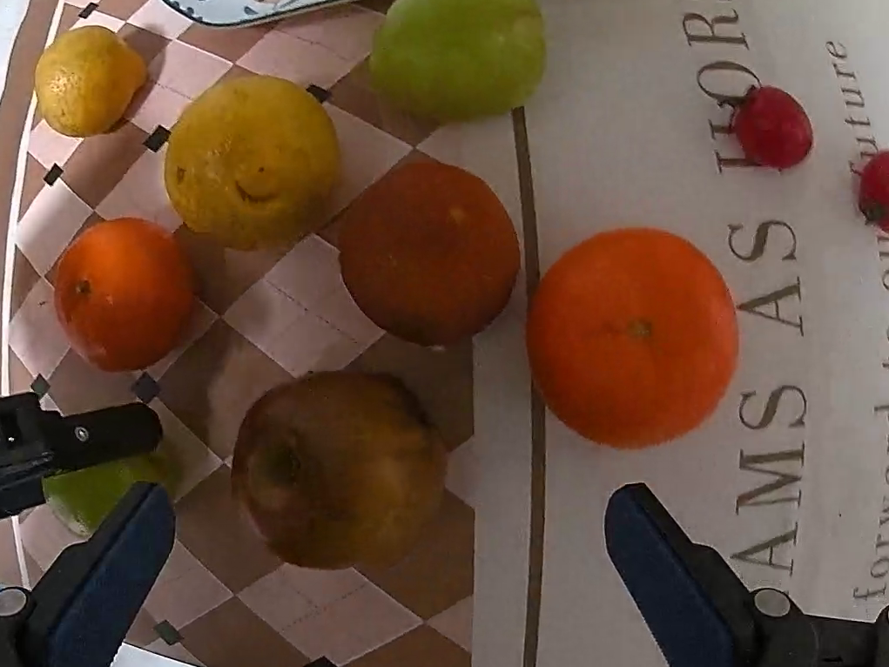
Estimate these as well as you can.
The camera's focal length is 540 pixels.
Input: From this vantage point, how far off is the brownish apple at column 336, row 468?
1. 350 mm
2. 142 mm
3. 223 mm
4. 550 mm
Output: 2
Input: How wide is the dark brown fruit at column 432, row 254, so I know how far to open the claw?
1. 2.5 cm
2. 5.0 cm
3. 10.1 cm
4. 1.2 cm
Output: 2
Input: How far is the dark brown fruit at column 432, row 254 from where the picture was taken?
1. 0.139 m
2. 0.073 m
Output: 1
